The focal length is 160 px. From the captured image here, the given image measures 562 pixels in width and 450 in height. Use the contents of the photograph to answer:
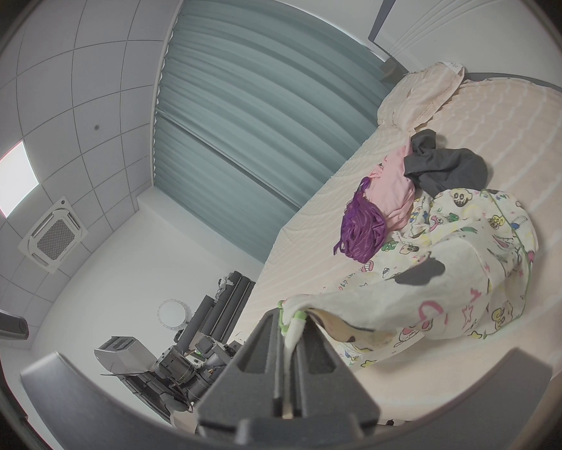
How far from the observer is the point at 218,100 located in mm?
1478

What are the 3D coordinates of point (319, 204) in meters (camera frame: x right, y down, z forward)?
(0.290, -0.155, 1.223)

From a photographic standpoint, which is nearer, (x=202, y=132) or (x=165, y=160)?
(x=202, y=132)

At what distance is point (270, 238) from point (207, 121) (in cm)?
186.3

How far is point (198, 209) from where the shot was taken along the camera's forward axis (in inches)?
110.51

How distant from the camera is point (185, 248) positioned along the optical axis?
2.933m

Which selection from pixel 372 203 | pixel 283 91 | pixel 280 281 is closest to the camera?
pixel 372 203

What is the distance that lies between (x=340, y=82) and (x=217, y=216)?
2.525 m

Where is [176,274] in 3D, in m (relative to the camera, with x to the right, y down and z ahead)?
(-1.881, 0.894, 2.616)

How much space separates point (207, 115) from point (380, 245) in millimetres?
2150

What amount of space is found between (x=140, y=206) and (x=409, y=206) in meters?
3.986

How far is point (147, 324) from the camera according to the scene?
193.7 cm

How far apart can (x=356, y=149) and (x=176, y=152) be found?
2.452 metres

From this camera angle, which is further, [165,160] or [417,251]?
[165,160]

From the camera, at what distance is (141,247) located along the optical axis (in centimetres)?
251.3

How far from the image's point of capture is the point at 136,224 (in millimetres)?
2644

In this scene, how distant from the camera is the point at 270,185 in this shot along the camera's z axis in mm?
1992

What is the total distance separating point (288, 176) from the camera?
1840mm

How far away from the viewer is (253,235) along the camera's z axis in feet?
8.871

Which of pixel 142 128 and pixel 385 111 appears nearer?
pixel 385 111

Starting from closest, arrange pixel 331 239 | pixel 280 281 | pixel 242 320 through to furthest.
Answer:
pixel 331 239, pixel 280 281, pixel 242 320

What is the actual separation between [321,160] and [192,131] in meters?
1.678

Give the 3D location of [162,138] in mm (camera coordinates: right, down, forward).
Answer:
(-1848, -1339, 2043)
